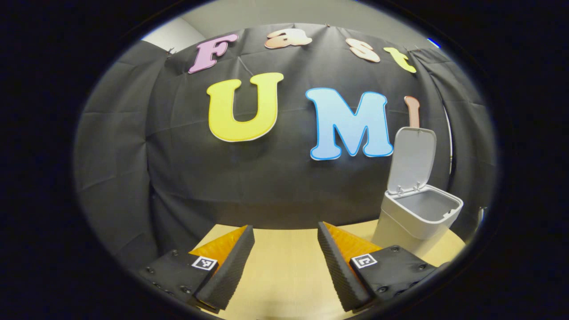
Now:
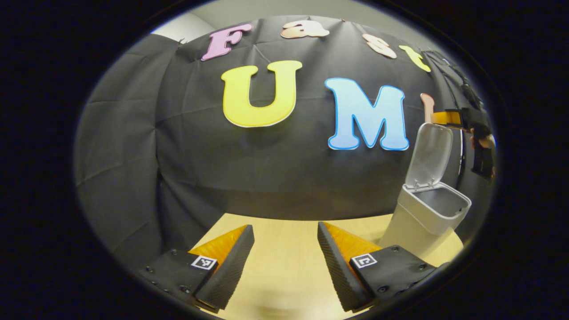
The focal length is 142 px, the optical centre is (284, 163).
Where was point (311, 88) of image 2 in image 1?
[293, 99]
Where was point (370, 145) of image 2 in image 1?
[352, 153]
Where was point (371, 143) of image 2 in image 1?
[354, 151]
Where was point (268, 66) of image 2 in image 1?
[251, 79]
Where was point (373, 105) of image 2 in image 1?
[354, 113]
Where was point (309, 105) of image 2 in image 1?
[291, 116]
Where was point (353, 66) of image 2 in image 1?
[335, 74]
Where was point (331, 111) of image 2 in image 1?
[312, 122]
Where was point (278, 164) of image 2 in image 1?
[263, 176]
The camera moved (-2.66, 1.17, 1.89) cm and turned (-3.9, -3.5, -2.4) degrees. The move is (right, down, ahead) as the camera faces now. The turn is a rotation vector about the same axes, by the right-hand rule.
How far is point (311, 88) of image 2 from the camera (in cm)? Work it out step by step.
Match in image 1: (293, 99)
Lens distortion: too large to triangulate
Depth by eye ≈ 46.6 cm
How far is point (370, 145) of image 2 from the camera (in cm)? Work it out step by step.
Match in image 1: (352, 153)
Lens distortion: too large to triangulate
Depth by eye ≈ 46.5 cm
